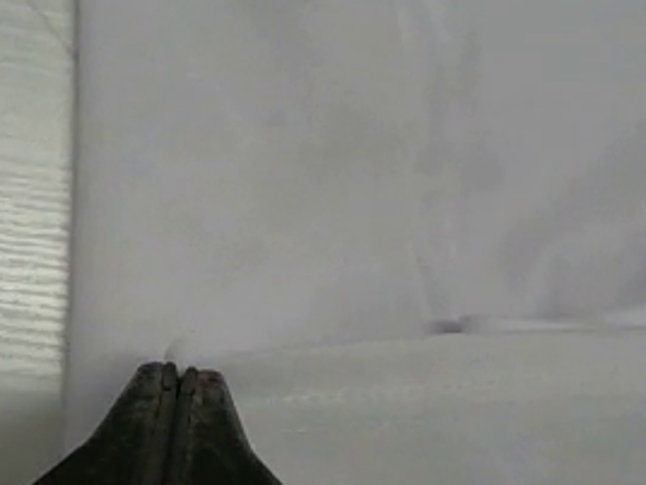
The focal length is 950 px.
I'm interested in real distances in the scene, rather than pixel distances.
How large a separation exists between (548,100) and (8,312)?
5.49 inches

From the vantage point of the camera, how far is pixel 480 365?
8.82 inches

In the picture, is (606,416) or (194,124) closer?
(194,124)

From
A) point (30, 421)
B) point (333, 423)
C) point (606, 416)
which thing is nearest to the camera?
point (30, 421)

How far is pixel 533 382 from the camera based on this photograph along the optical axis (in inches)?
8.99

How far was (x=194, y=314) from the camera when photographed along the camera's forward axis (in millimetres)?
203

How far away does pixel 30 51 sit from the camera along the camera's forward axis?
0.202m

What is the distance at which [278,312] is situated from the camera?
0.209 meters

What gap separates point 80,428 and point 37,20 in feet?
0.292

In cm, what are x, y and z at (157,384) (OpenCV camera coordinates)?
(-2.3, 2.0, 13.0)

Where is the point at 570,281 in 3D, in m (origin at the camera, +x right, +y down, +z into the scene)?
(0.058, 0.010, 0.234)

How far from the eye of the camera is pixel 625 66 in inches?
9.87

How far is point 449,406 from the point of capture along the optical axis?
221 mm

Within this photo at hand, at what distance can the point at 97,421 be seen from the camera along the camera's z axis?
0.195 m

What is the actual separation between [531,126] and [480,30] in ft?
0.087

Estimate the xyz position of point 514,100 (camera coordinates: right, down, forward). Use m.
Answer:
(0.046, -0.034, 0.239)

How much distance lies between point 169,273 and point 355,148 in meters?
0.052

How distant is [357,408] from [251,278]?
3.8cm

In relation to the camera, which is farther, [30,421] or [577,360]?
[577,360]

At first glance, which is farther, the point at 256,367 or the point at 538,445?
the point at 538,445

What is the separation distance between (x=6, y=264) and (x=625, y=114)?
0.156m

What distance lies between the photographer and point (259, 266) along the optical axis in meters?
0.210

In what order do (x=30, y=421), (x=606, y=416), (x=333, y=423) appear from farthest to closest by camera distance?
(x=606, y=416), (x=333, y=423), (x=30, y=421)
